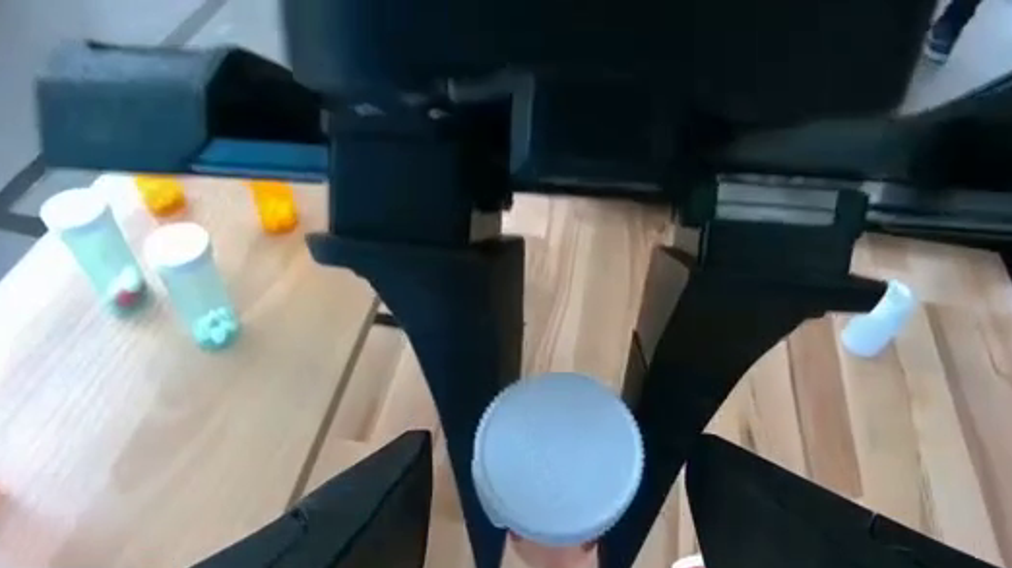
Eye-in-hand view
Jaw opening for the white cap at (559, 442)?
Answer:
about 2.5 cm
